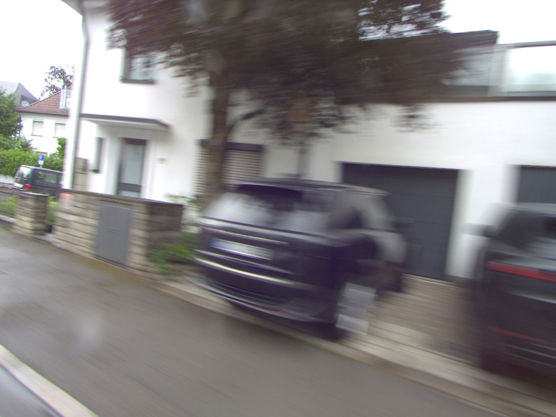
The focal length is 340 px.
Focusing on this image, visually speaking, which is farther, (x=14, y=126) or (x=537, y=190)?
(x=14, y=126)

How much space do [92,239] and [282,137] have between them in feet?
14.9

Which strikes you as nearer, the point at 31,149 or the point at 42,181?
the point at 42,181

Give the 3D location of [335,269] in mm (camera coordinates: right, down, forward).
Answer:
(596, 602, 3505)

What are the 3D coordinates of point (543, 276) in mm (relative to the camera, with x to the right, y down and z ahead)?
(2171, 534, 2773)

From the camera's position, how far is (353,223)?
4069 mm

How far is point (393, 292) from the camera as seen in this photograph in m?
6.55

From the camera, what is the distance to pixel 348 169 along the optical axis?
351 inches

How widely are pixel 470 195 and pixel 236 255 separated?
20.1ft

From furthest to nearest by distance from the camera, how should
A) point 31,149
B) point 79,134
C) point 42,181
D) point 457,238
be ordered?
point 31,149
point 42,181
point 79,134
point 457,238

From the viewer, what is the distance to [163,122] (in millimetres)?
9788

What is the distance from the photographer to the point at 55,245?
295 inches

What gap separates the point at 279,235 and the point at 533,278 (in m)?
2.19

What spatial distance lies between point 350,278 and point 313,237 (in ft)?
2.57

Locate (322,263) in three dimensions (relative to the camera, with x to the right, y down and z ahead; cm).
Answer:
(44, 53, 337)

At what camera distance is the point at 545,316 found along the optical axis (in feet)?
8.82

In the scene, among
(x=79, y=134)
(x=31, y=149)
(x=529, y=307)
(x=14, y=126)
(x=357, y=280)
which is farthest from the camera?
(x=14, y=126)

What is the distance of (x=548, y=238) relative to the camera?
117 inches

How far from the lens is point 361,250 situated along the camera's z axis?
4017mm

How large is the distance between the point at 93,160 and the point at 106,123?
1.39 meters

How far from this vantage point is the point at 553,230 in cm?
300

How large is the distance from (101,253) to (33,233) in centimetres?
305

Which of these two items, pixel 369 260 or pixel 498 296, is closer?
pixel 498 296
